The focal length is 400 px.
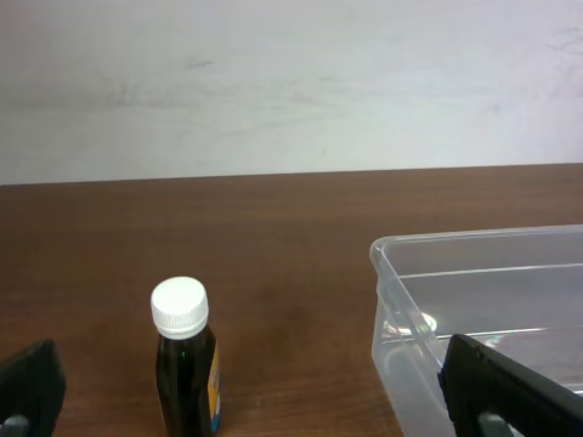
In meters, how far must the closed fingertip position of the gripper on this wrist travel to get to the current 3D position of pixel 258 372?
0.222

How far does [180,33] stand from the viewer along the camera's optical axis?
518 millimetres

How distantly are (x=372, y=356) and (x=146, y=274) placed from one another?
233mm

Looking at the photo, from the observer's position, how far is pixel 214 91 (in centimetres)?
56.1

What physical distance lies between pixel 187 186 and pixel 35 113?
0.240m

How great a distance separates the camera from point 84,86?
0.528 m

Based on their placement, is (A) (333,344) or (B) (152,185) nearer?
(A) (333,344)

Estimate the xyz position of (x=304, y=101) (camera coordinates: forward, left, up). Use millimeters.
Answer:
(588, -17, 173)

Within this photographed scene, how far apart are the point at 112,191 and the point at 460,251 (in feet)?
1.579

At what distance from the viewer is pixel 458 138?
653 millimetres

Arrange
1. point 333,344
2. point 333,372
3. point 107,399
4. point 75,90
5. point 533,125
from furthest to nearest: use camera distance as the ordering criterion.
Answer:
point 533,125 > point 75,90 > point 333,344 > point 333,372 > point 107,399

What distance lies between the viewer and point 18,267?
39.8 centimetres

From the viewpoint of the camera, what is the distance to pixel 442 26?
0.569 metres

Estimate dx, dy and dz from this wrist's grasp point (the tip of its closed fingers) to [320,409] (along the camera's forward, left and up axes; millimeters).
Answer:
(180, -29, -99)

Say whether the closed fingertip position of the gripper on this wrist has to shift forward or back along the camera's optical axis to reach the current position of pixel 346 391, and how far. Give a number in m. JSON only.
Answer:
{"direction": "forward", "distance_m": 0.195}

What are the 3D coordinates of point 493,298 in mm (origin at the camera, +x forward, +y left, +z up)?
(318, -155, -61)

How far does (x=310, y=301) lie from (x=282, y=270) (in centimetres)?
5.6

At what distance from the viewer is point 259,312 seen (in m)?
0.356

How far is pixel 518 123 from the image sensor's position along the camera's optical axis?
0.655m

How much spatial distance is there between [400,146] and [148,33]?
0.408 meters

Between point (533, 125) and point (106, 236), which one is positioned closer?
point (106, 236)

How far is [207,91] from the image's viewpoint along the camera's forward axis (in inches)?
22.00

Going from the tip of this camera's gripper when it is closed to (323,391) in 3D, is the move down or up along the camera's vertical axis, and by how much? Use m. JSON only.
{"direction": "down", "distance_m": 0.092}

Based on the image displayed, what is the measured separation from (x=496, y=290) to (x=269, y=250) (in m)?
0.224

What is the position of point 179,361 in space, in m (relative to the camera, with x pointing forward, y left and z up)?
(0.206, 0.060, -0.076)

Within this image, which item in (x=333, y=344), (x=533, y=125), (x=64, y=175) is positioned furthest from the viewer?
(x=533, y=125)

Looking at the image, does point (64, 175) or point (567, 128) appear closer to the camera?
point (64, 175)
